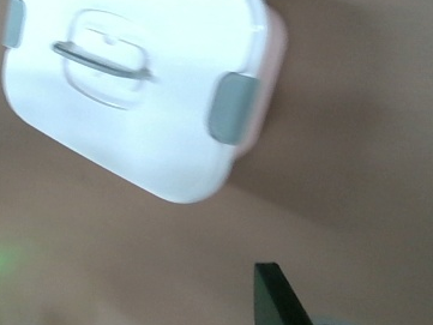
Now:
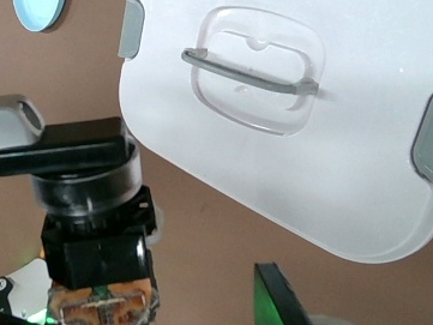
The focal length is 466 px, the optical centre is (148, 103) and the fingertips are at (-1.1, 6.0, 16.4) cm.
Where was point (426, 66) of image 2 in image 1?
[214, 60]
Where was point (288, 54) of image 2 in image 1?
[132, 49]
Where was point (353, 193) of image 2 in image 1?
[171, 151]
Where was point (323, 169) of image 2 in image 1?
[153, 135]
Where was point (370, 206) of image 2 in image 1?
[181, 160]
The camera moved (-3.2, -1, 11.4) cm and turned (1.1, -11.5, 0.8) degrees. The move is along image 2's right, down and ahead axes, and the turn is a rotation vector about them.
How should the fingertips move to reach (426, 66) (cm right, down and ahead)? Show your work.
Same point in image 1: (214, 60)
Lens distortion: small
Without the rotation = (214, 60) rotated by (-1.1, 11.5, -0.8) degrees = (313, 65)
Disparity in x = 313 - 426 = -113 px
Pixels from centre = 313 - 148 = 165 px
Depth = (focal length * move right - pixels from centre * move ahead) / disparity = (466 * (-3.2) - 165 * 11.4) / (-113) = (-1491.2 - 1881) / (-113) = -3372.2 / (-113) = 29.8 cm
Right of the camera ≈ 18.0 cm
Down from the camera ≈ -2.4 cm
Offset = (right, down, depth) - fingertips = (18.0, -2.4, 29.8) - (-1.1, 6.0, 16.4) = (19.1, -8.4, 13.4) cm
Between the fingers? no
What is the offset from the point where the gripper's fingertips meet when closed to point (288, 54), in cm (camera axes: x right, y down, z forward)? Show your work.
Same point in image 1: (132, 49)
Lens distortion: small
Without the rotation = (132, 49) rotated by (-1.1, 11.5, -0.8) degrees = (225, 57)
Disparity in x = 225 - 288 = -63 px
Pixels from centre = 225 - 148 = 77 px
Depth = (focal length * move right - pixels from centre * move ahead) / disparity = (466 * (-3.2) - 77 * 11.4) / (-63) = (-1491.2 - 877.8) / (-63) = -2369 / (-63) = 37.6 cm
Right of the camera = (x - centre x) * depth / focal length = (288 - 148) * 37.6 / 466 = 11.3 cm
Down from the camera = (y - centre y) * depth / focal length = (54 - 103) * 37.6 / 466 = -4.0 cm
Offset = (right, down, depth) - fingertips = (11.3, -4.0, 37.6) - (-1.1, 6.0, 16.4) = (12.4, -10.0, 21.2) cm
Between the fingers? no
